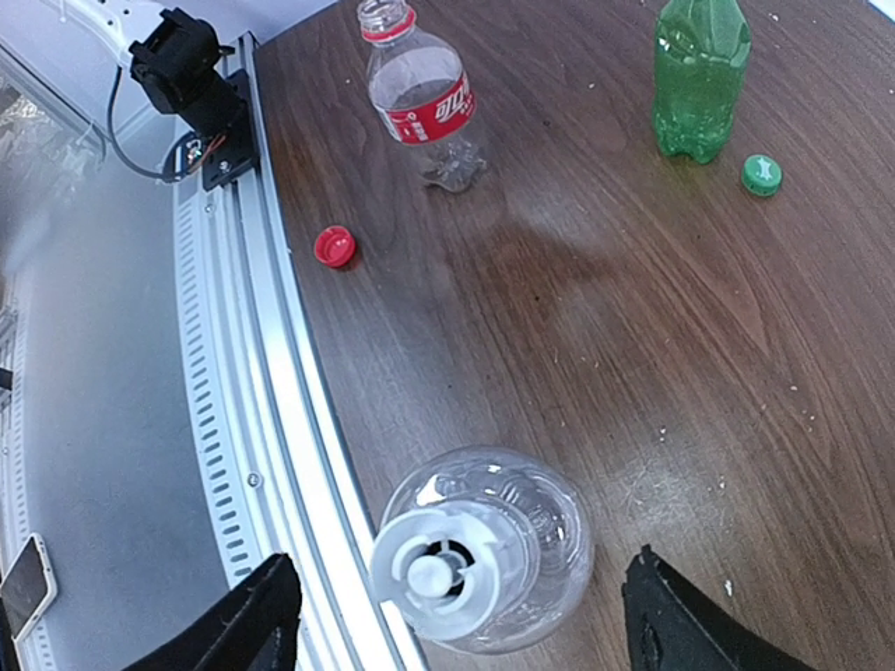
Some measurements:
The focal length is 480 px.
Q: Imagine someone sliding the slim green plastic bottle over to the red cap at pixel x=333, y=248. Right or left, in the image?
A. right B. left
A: B.
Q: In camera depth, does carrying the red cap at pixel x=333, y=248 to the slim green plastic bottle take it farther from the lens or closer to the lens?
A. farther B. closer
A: B.
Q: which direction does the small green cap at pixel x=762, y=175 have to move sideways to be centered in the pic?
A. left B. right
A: A.
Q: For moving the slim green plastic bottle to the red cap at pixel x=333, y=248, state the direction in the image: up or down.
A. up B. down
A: B.
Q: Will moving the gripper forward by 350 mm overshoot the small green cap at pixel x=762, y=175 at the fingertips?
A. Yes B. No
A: A.
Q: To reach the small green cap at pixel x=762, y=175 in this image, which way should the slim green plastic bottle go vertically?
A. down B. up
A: A.
